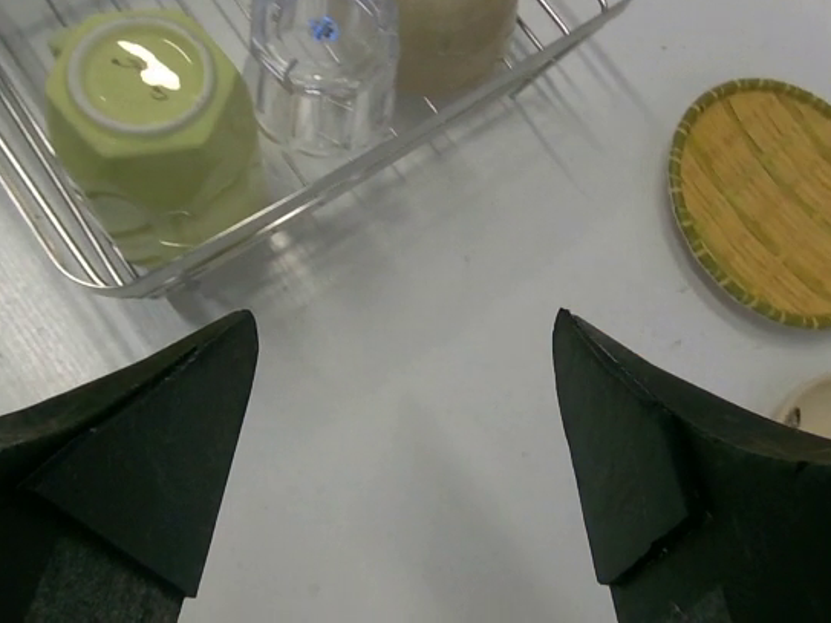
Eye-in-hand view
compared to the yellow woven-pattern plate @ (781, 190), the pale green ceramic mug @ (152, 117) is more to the left in this shot.
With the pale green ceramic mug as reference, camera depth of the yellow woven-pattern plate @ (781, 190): farther.
